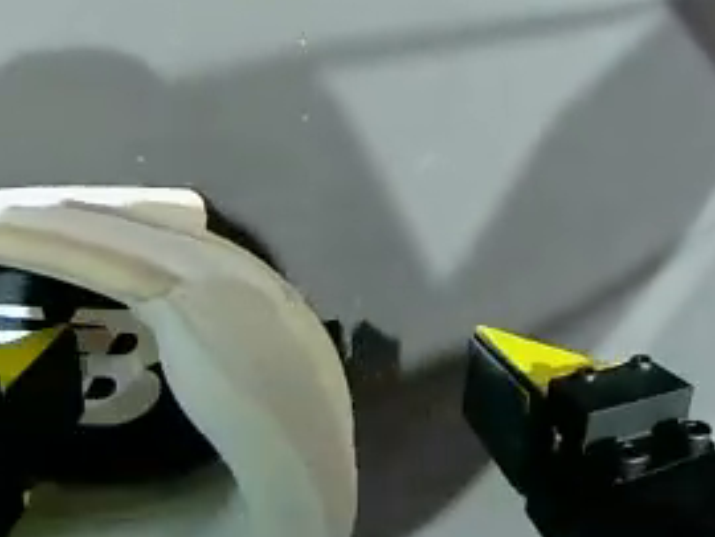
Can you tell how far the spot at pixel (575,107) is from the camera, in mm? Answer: approximately 233 mm
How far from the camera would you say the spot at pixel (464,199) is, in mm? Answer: approximately 210 mm
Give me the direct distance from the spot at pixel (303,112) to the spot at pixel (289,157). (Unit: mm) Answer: approximately 16 mm
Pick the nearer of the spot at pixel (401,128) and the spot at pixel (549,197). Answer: the spot at pixel (401,128)
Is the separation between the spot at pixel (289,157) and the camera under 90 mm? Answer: no
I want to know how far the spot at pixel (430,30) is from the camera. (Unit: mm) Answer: approximately 199 mm
